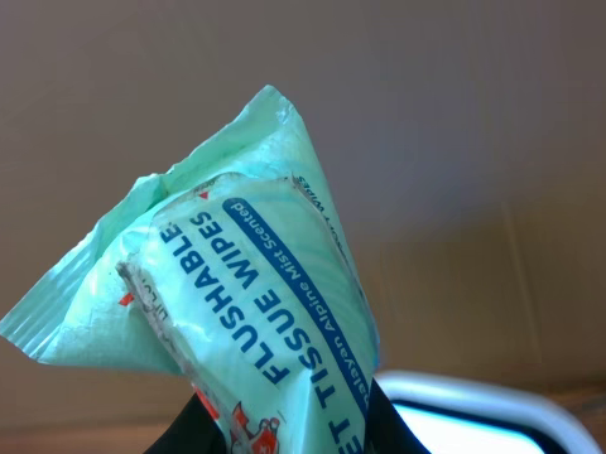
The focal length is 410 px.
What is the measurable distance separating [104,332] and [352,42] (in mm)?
112

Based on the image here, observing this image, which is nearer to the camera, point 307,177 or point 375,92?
point 307,177

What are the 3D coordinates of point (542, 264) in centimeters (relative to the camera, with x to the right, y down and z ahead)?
(10.0, 1.6, 17.1)

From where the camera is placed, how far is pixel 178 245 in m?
0.071

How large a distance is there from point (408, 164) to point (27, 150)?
0.172 metres

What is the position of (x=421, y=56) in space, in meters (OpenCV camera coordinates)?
(0.038, -0.055, 0.132)

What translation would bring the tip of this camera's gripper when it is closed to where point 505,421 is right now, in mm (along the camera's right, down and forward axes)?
(73, 34, 49)

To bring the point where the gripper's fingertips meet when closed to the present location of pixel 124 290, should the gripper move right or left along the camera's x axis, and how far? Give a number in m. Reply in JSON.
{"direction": "left", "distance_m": 0.030}

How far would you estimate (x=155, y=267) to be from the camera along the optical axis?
2.76 inches

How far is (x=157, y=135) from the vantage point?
16.9 centimetres

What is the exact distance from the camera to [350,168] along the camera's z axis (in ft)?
0.529

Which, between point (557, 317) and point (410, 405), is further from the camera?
point (557, 317)

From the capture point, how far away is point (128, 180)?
188 millimetres

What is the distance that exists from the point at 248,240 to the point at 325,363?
25 mm

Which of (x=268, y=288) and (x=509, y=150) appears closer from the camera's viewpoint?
(x=268, y=288)

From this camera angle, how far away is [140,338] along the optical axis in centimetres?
7.4

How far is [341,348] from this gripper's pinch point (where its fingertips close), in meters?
0.029

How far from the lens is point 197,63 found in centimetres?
14.8

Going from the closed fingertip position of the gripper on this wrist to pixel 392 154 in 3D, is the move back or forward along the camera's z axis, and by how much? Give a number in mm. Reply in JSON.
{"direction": "forward", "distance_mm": 59}

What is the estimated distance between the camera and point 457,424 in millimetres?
150

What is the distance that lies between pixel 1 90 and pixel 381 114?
0.521ft

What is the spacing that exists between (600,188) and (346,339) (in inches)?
5.04

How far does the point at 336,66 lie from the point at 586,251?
123mm

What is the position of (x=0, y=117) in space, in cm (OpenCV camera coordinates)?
(-13.5, -4.9, 17.9)

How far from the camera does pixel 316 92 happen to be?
0.146 meters

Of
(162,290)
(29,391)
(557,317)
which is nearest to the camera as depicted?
(162,290)

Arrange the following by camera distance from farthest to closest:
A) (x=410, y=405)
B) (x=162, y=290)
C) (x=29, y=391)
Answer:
(x=29, y=391), (x=410, y=405), (x=162, y=290)
